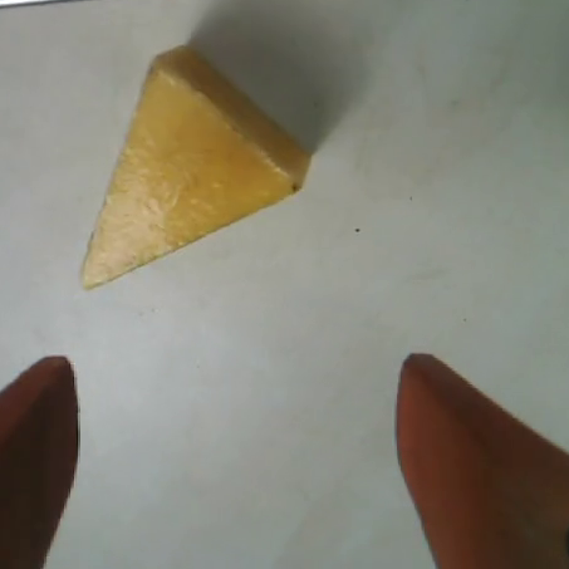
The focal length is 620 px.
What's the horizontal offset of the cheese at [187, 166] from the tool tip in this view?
Should be 1.2cm to the left.
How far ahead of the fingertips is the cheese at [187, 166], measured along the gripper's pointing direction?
About 5.3cm, forward only.
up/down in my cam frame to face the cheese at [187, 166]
It has to go up to point at the cheese at [187, 166].
